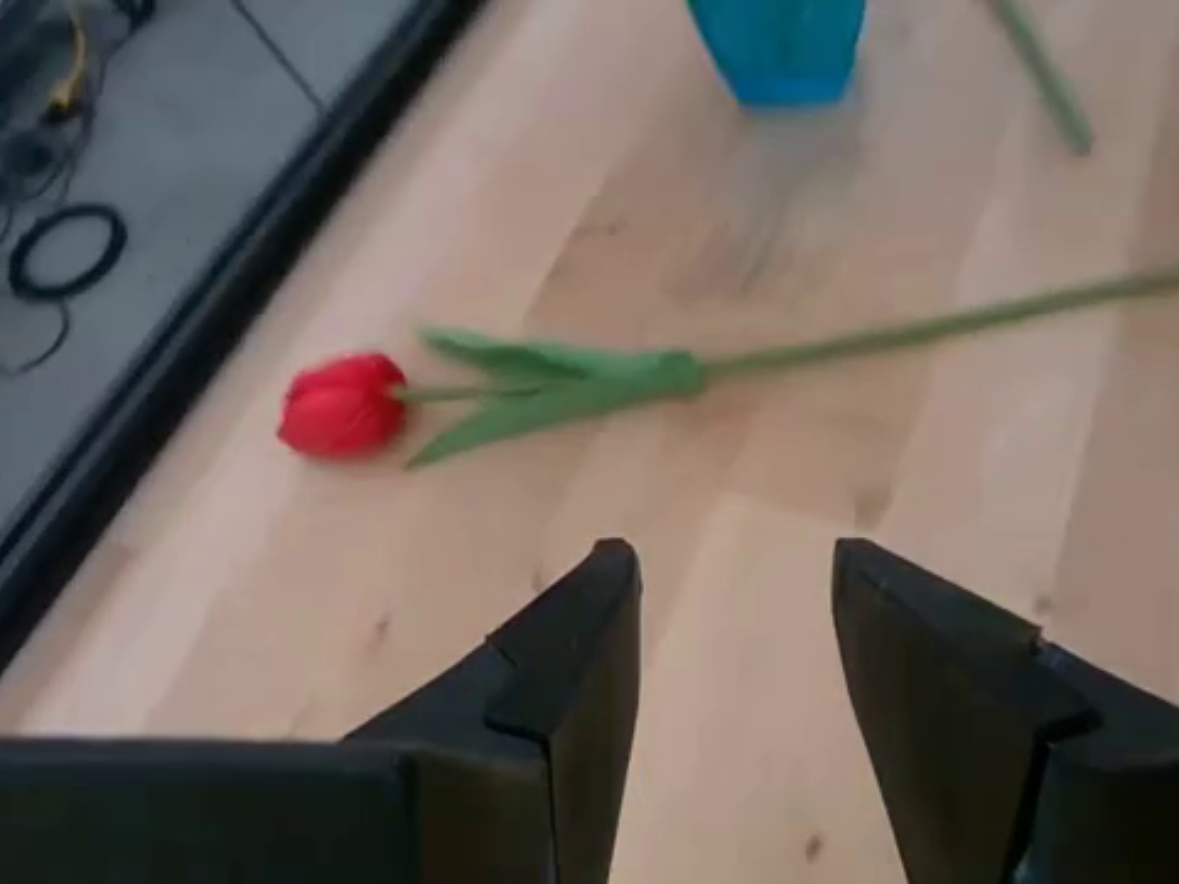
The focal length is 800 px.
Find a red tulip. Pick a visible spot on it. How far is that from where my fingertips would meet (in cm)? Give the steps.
Where the fingertips would meet: pixel (739, 589), depth: about 11.0 cm
Red tulip: pixel (345, 403), depth: about 25.7 cm
Forward = object depth - fingertip depth = 25.7 - 11.0 = 14.7 cm
Right of the fingertips: about -11.4 cm
Down from the fingertips: about -3.4 cm
Total distance = sqrt(forward^2 + right^2 + down^2) = sqrt(14.7^2 + (-11.4)^2 + (-3.4)^2) = 18.9 cm
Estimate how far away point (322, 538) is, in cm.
26.2
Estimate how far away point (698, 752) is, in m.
0.206
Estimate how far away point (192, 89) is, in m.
1.936
